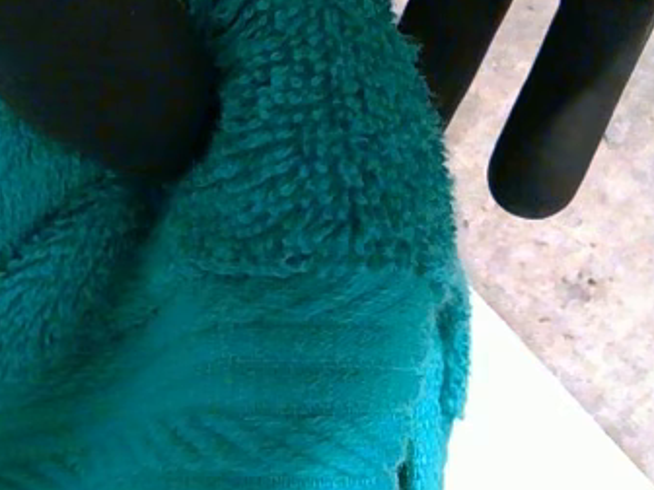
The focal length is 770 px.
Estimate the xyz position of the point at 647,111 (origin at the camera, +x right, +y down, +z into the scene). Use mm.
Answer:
(245, -103, 590)

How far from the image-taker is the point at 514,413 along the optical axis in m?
0.571

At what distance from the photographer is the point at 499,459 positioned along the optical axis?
51.6cm

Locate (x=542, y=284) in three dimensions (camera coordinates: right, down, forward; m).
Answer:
(0.177, 0.032, 0.647)

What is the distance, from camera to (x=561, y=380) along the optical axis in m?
0.648

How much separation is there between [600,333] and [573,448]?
98mm

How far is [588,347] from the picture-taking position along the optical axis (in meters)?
0.635

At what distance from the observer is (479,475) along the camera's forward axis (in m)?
0.489

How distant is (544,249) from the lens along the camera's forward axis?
25.32 inches

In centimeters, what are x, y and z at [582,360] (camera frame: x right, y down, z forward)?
(20.7, 9.3, 63.9)

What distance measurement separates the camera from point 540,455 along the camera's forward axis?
0.551m

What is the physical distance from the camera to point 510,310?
0.663m

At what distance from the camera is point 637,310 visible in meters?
0.612
